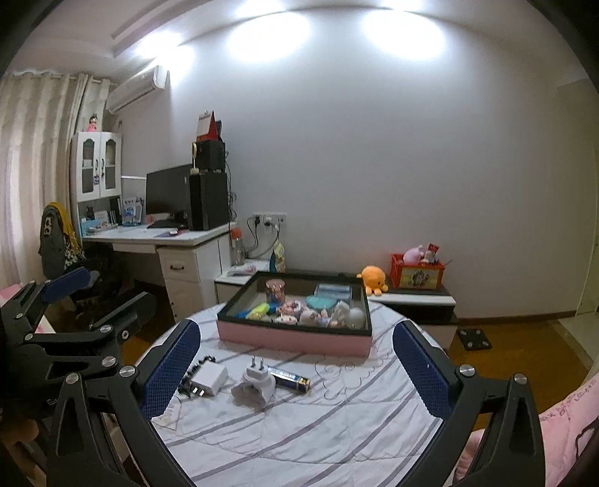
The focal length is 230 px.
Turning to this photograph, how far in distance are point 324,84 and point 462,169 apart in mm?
1085

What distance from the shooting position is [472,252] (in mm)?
1285

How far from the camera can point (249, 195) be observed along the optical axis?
5.076ft

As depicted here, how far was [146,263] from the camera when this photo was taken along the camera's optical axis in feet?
6.716

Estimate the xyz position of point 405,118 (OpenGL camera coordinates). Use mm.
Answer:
(709, 884, -1162)

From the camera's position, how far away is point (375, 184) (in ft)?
4.393

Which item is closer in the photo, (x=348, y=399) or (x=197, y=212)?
(x=348, y=399)

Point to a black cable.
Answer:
(185,385)

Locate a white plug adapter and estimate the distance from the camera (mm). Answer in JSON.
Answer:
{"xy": [254, 386], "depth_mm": 267}

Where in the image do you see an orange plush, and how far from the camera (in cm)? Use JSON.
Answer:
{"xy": [374, 279], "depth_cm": 121.2}

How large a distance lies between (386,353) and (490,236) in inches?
61.13

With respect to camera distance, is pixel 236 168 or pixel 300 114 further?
pixel 236 168

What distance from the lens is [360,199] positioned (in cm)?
138.7

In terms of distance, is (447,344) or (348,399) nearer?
(348,399)

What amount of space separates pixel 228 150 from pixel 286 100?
54.7cm

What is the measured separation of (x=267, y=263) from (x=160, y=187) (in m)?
1.037

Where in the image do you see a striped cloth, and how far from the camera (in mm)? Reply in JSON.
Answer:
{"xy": [337, 419], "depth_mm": 239}

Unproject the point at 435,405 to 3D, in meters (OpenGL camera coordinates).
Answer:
(0.055, -0.058, -0.064)

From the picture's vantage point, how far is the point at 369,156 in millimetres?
1296

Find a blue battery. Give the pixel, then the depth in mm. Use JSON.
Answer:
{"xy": [289, 376], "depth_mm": 303}

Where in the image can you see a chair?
(60, 243)

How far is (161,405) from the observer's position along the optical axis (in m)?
0.065

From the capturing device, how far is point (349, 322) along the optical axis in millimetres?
414
